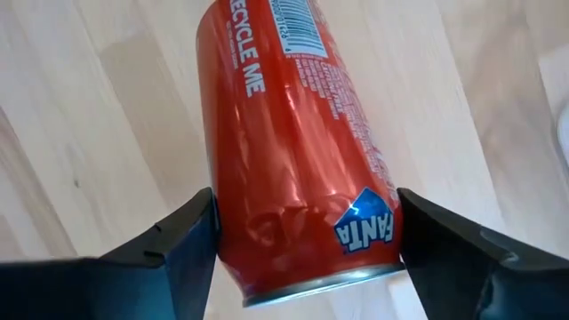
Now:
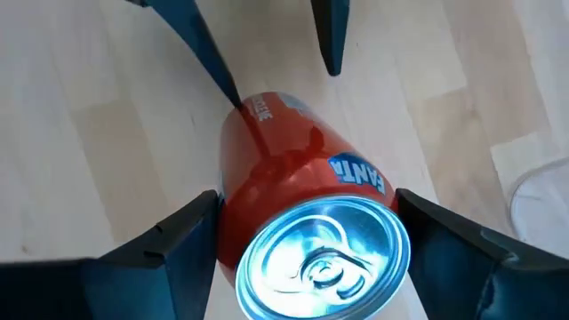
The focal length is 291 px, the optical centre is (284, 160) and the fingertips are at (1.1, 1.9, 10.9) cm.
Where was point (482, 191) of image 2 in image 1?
[525, 108]
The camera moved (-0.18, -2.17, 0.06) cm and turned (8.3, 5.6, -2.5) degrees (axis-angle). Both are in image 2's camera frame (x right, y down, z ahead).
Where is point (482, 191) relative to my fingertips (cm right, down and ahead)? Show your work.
Match in image 1: (525, 108)
Lens distortion: small
With the camera's turn undone = (525, 108) rotated by (-8.3, -5.6, 2.5) degrees = (479, 162)
Parallax in y = 162 - 191 = -29 px
Pixels from centre = 162 - 160 = 2 px
Depth = (focal length × move down - pixels from centre × move ahead) / parallax = (291 × (-2.17) - 2 × 0.06) / (-29) = (-631.47 - 0.12) / (-29) = -631.59 / (-29) = 21.8 cm
Right of the camera ≈ 15.0 cm
Down from the camera ≈ 2.3 cm
Offset = (right, down, depth) - fingertips = (15.0, 2.3, 21.8) - (1.1, 1.9, 10.9) = (13.9, 0.4, 10.9) cm
Between the fingers? no
